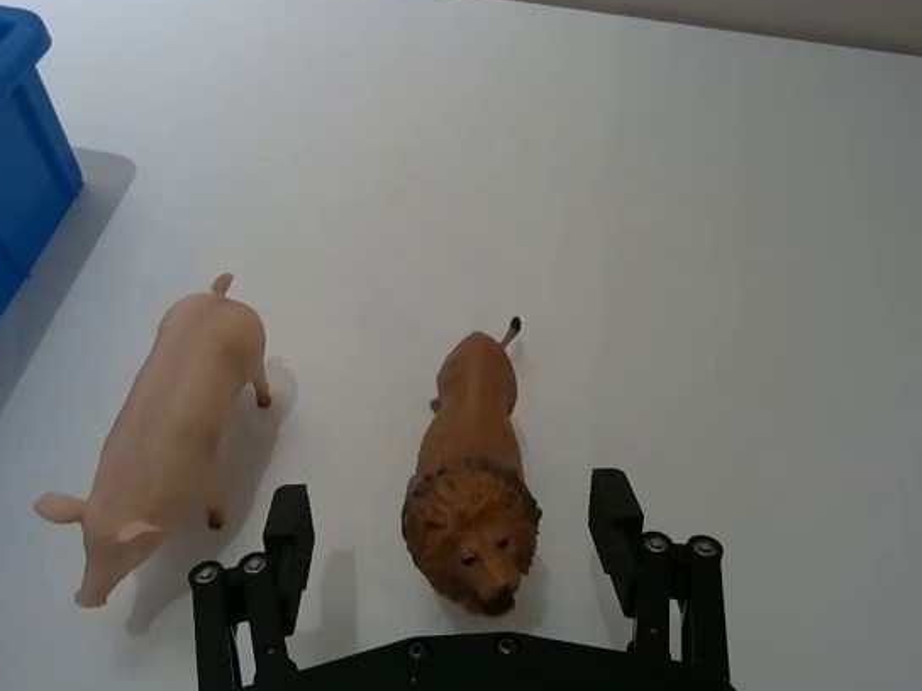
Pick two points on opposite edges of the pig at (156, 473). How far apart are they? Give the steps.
Actual size ≈ 8.7 cm
Endpoints: (81, 582), (261, 322)
Size in pixels = sqrt((261 - 81)^2 + (582 - 322)^2) = 316 px
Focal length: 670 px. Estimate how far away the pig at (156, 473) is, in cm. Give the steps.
Depth = focal length * actual size / size in pixels = 670 * 8.7 / 316 = 18.4 cm
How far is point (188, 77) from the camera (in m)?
0.351
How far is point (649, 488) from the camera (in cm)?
22.4
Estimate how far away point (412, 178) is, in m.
0.313
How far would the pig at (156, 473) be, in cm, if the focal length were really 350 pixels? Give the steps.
Depth = focal length * actual size / size in pixels = 350 * 8.7 / 316 = 9.6 cm
